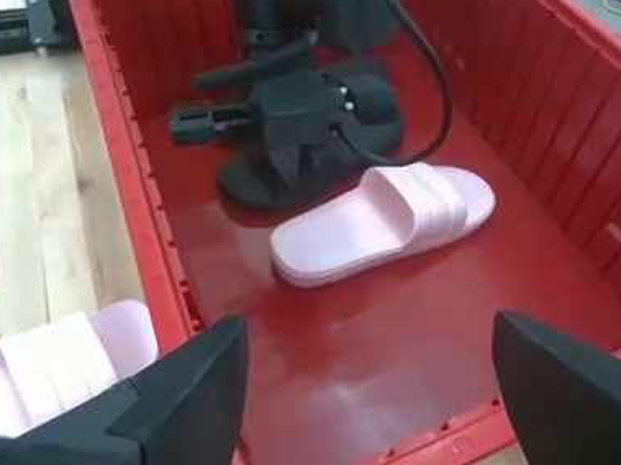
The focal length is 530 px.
How distant is the light pink slide @ 389,221 from the point at 449,382? Reply in plain English. Answer: They're about 170 millimeters apart.
